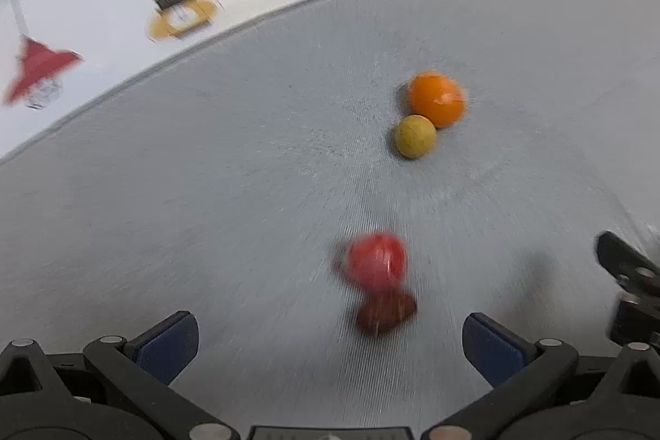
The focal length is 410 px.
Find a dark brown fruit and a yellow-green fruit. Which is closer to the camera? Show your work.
Dark brown fruit: at (386, 311), depth ≈ 19.1 cm
Yellow-green fruit: at (415, 136), depth ≈ 23.6 cm
Comparison: 19.1 < 23.6
Closer to the camera: dark brown fruit
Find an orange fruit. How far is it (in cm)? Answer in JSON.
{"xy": [436, 98], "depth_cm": 24.0}
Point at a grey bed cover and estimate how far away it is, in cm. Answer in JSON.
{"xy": [126, 207], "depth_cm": 22.3}
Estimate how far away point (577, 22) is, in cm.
32.5
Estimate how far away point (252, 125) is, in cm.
25.1
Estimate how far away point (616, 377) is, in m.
0.068
